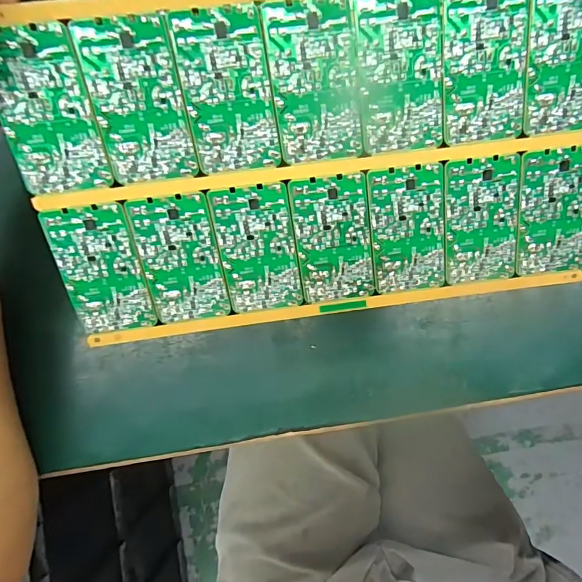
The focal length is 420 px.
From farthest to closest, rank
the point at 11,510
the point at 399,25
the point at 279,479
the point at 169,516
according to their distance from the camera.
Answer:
the point at 169,516 → the point at 279,479 → the point at 11,510 → the point at 399,25

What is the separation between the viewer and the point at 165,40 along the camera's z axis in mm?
183

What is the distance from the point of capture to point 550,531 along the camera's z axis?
3.079 feet

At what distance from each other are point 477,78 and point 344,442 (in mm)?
296

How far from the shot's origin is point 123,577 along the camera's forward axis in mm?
761

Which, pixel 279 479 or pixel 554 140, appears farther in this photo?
pixel 279 479

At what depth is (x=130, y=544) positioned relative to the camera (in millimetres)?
797

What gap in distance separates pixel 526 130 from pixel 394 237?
0.08 metres

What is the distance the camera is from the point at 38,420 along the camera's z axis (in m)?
0.24

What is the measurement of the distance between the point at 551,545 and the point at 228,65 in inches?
48.39

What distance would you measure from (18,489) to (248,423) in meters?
0.12

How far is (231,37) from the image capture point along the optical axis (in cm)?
18.1

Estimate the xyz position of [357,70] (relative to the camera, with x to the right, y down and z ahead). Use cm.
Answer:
(3.0, -9.5, 18.3)

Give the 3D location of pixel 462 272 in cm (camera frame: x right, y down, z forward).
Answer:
(9.1, -0.9, 21.2)

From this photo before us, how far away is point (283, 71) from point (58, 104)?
9.4 centimetres

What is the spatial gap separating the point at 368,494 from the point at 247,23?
0.37 meters

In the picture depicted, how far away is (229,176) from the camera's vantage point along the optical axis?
20.1 centimetres

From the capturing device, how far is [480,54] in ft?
0.58

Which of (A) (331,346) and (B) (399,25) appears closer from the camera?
(B) (399,25)

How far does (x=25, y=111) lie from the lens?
19.3cm

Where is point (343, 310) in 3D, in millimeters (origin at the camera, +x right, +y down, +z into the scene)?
(30, 11, 224)

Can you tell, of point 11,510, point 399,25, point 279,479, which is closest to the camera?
point 399,25

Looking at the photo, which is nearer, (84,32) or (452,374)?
(84,32)
